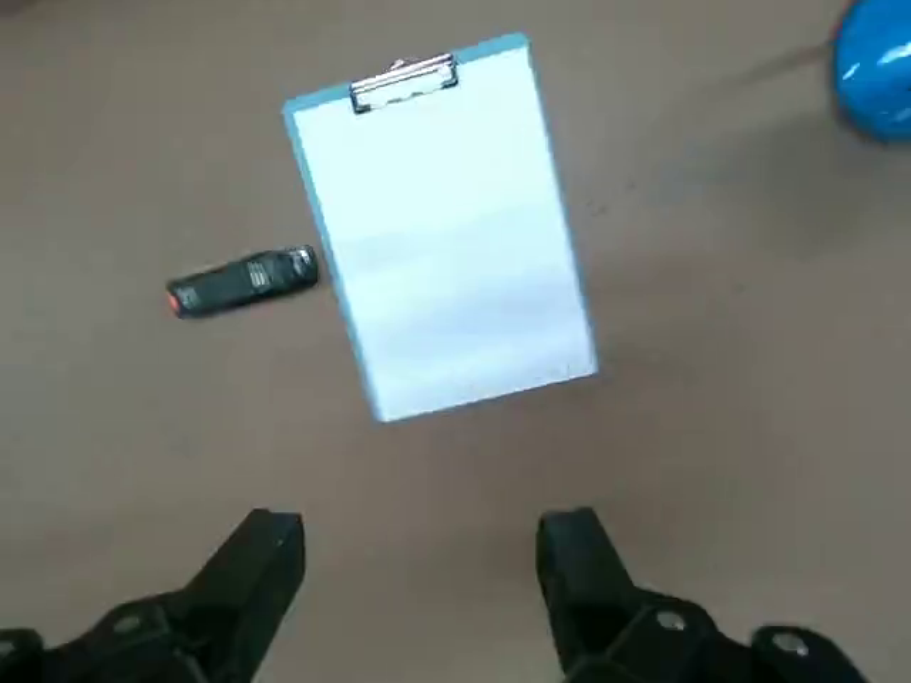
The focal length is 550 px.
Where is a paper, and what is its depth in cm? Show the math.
Location: (443, 229)
Endpoints: (402, 62), (481, 400)
Size in the image = sqrt((481 - 402)^2 + (400 - 62)^2) = 347 px
Real size ≈ 31.1 cm
Depth = focal length * real size / size in the image = 550 * 31.1 / 347 = 49.3 cm
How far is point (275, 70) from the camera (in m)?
0.480
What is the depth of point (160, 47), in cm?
47.9
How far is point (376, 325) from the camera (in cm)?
52.2
